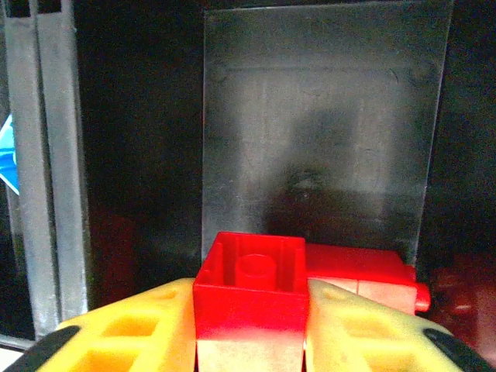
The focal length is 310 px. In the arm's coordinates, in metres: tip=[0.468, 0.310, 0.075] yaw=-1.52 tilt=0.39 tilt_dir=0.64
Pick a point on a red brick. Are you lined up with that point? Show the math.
Red brick: at (250, 288)
Going straight down, the gripper lands at: (250, 294)
Offset right in the picture ≈ 0.003 m
Offset up in the picture ≈ 0.009 m
Picture right, in the arm's axes = (cos(yaw), sin(yaw)) = (cos(-1.52), sin(-1.52)) = (0.051, -0.999)
Picture up, in the arm's axes = (-sin(yaw), cos(yaw)) = (0.999, 0.051)
Move = offset right × picture right + offset up × picture up = 0.003 × (0.051, -0.999) + 0.009 × (0.999, 0.051) = (0.009, -0.003) m
New position = tip + move = (0.468, 0.310) + (0.009, -0.003) = (0.477, 0.307) m
Distance to move = √(0.009² + (-0.003)²) = 0.009 m
Lined up (within 0.02 m)? 0.009 < 0.02, so yes
